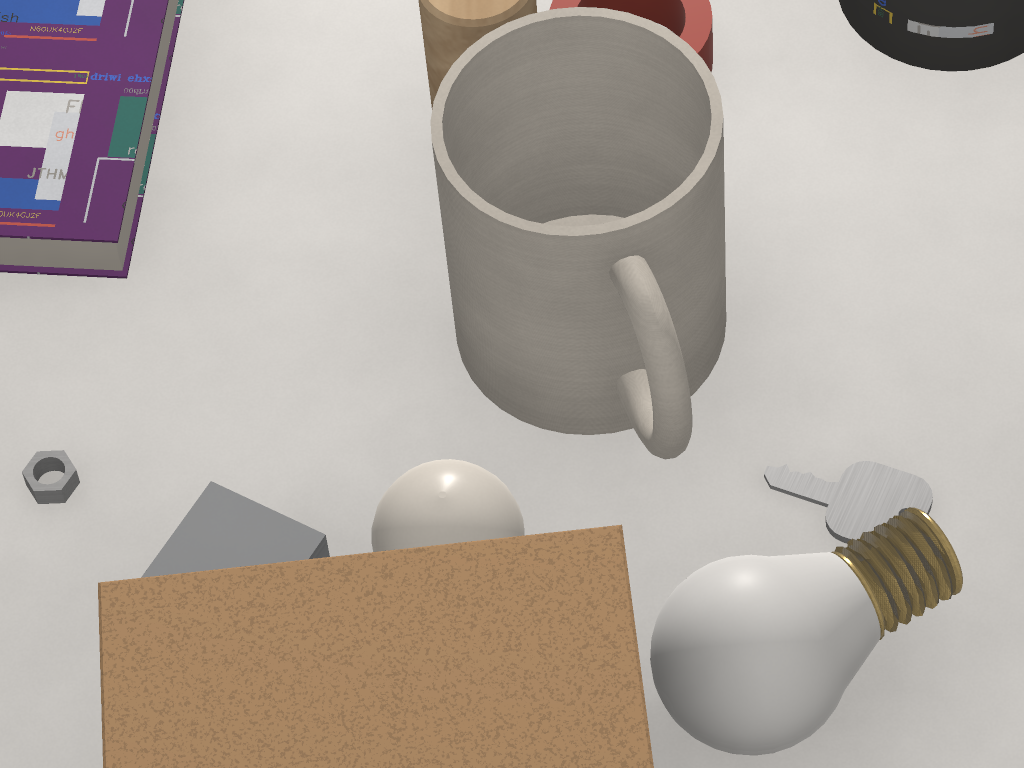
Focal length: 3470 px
Distance of the bulb @ (x=791, y=631) from the lens? Roughly is fine.
Answer:
33 inches
Can you tell how far the mug @ (x=584, y=159) is from the camera? Roughly is fine.
Answer:
38 inches
i need the depth for the key @ (x=855, y=495)
Roughly is fine.
Answer:
36 inches
What's the 3D distance the key @ (x=855, y=495) to the bulb @ (x=791, y=631)? Roughly is fine.
Answer:
3 inches
Tell me the distance between the camera and point (x=275, y=92). Roughly is fine.
Answer:
40 inches
